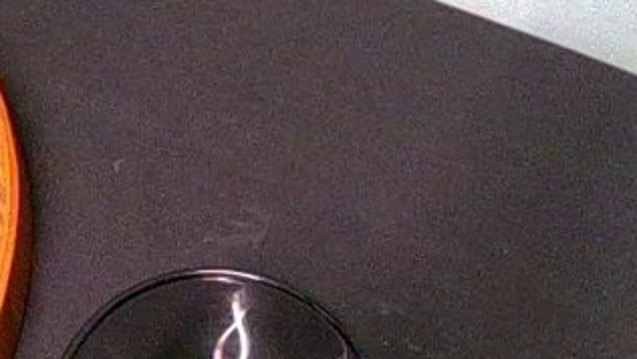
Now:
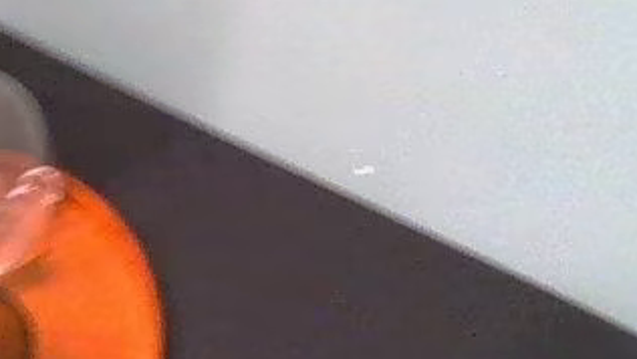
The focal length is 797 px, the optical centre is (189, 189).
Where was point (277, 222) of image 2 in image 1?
[199, 3]
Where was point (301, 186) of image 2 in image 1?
out of view
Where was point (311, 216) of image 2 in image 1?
out of view
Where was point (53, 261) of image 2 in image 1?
out of view
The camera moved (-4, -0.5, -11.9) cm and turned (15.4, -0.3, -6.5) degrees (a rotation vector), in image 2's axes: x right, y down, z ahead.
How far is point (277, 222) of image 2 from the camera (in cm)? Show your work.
Match in image 1: (199, 3)
Lens distortion: small
Corrected for the turn = (199, 3) rotated by (-15.4, 0.3, 6.5) degrees = (211, 223)
Disparity in x = 211 - 277 = -66 px
Pixels from centre = 211 - 189 = 22 px
Depth = (focal length * move right - pixels from centre * move ahead) / disparity = (797 * (-4) - 22 * (-11.9)) / (-66) = (-3188 - (-261.8)) / (-66) = -2926.2 / (-66) = 44.3 cm
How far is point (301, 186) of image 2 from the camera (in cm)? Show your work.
Match in image 1: out of view, so can't triangulate
Depth by eye ~ 48.6 cm
